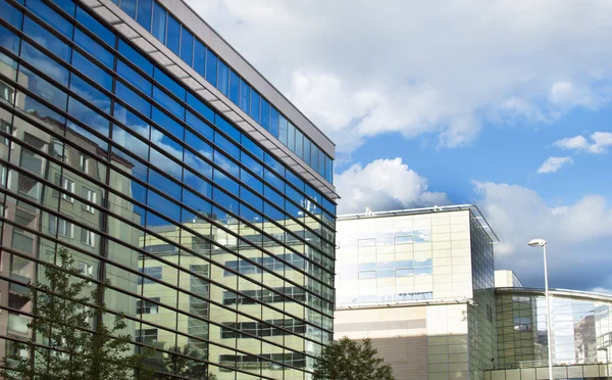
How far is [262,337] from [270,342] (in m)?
0.96

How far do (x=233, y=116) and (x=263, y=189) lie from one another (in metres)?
4.88

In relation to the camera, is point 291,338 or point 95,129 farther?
point 291,338

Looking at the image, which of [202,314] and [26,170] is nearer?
[26,170]

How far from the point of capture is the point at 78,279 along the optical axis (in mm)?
31578

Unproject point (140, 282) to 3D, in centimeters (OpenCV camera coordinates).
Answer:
(-659, 367, 3578)

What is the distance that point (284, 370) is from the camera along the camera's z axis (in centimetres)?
4800

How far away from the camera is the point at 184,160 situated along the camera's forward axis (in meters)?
40.1

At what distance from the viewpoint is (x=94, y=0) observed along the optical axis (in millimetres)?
34188

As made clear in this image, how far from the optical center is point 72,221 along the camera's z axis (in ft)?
104

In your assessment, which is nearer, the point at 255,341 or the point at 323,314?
the point at 255,341

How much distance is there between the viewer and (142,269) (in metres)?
36.0

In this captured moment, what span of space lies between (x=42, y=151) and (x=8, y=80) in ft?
8.84

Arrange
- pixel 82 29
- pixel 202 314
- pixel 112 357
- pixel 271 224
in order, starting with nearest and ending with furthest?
pixel 112 357
pixel 82 29
pixel 202 314
pixel 271 224

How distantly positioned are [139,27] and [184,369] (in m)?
14.5

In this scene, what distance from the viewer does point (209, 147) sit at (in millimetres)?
42594

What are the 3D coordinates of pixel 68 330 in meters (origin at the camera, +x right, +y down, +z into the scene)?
(-6.86, 4.05, 26.03)

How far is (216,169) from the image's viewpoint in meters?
43.0

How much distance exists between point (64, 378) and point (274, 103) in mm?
27998

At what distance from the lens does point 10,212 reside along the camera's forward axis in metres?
29.0

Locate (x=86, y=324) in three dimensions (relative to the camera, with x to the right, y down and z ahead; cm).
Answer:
(-705, 430, 2888)

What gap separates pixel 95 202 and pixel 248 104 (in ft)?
50.8

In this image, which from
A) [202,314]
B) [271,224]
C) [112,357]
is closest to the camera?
[112,357]
